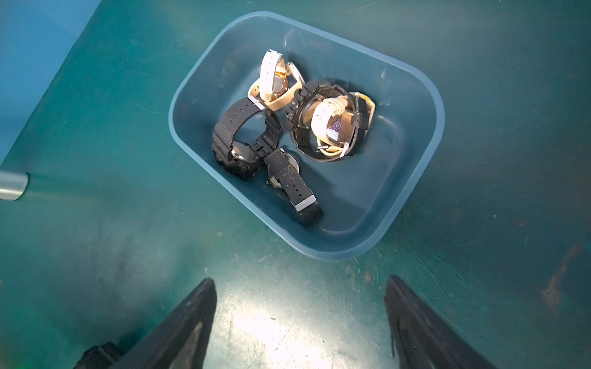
<question>camera to the blue-grey plastic storage box located at 358,192 distance pls
No need to be exact.</question>
<answer>218 millimetres</answer>
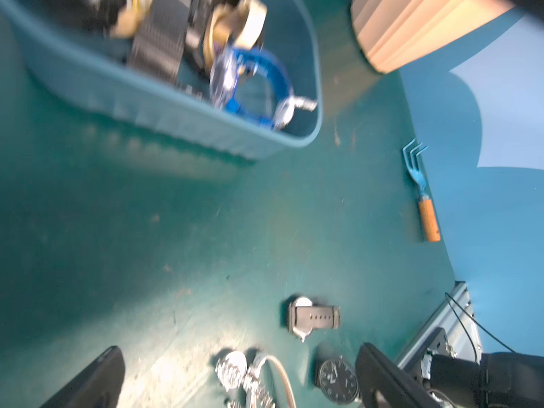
<question>camera to the blue watch located at 258,82 distance pls
No need to be exact.</question>
<answer>271 millimetres</answer>
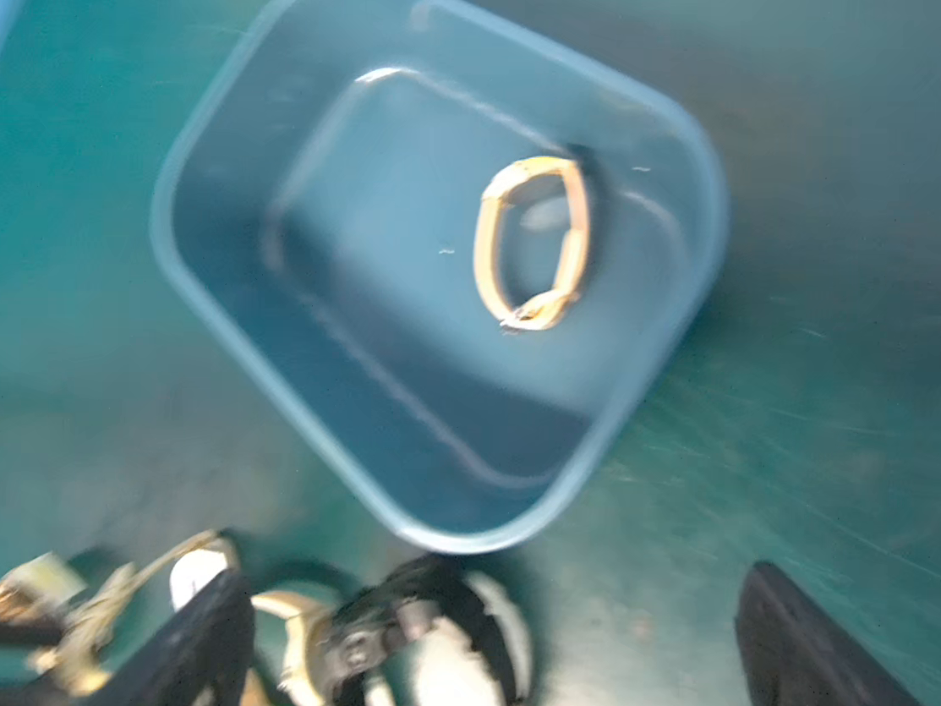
<question>camera to the storage box located at 196,261 distance pls
No need to be exact.</question>
<answer>261 millimetres</answer>
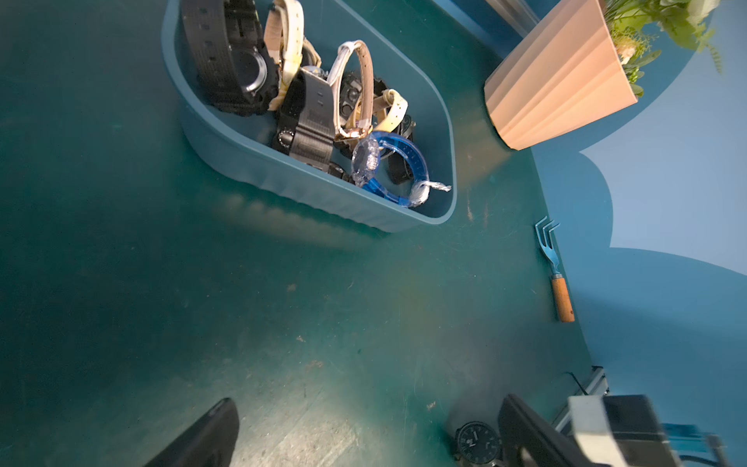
<question>camera to the storage box located at 302,181 distance pls
No need to be exact.</question>
<answer>184 millimetres</answer>
